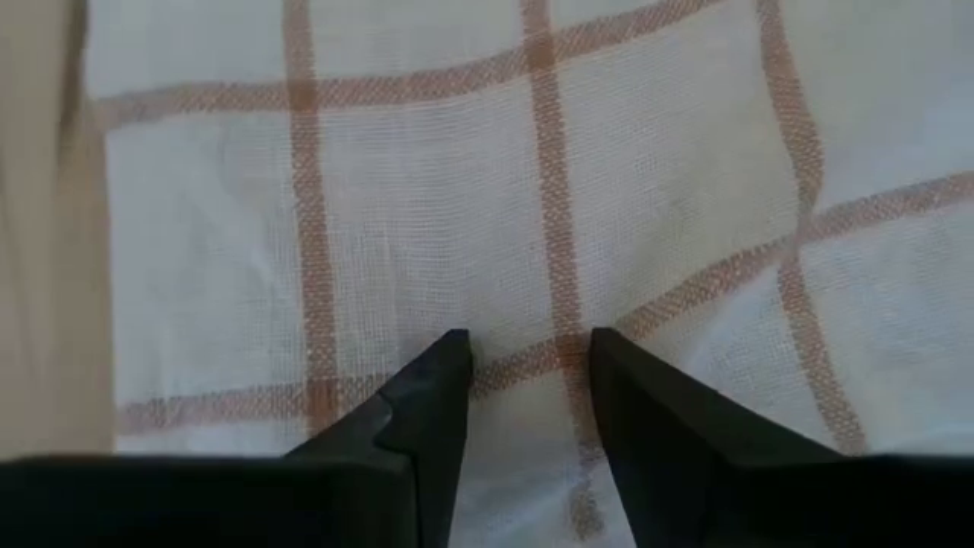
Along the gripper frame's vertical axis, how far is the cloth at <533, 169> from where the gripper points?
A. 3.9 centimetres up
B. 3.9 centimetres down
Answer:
A.
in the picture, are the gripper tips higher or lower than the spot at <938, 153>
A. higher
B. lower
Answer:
B.
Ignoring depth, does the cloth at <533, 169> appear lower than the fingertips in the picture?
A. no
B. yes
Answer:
A.
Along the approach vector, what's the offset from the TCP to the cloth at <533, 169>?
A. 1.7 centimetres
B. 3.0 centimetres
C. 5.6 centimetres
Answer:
A.
